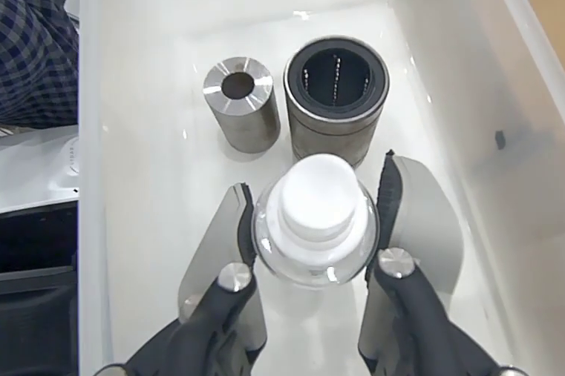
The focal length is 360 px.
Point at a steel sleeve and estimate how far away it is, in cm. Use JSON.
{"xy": [239, 104], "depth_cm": 19.2}
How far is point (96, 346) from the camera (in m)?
0.112
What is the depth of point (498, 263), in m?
0.205
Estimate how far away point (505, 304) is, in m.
0.202
